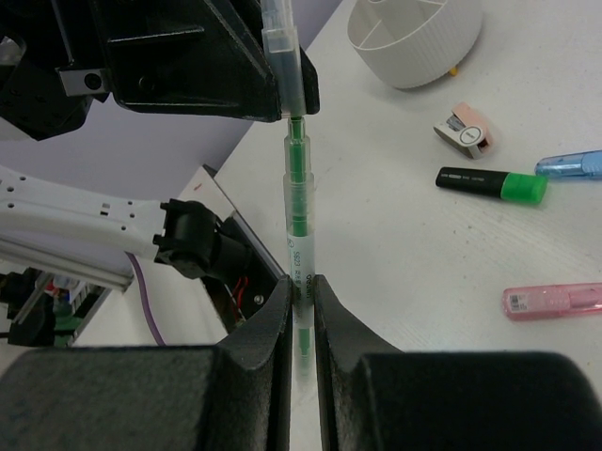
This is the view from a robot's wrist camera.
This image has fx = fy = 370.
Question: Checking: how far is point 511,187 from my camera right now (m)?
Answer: Point 511,187 sits about 0.345 metres away.

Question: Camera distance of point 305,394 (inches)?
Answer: About 16.3 inches from the camera.

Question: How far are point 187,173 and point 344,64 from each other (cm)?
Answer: About 37.9 centimetres.

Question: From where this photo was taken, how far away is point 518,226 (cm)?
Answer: 34.3 centimetres.

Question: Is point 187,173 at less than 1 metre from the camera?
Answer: Yep.

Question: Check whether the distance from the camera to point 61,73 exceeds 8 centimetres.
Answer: Yep.

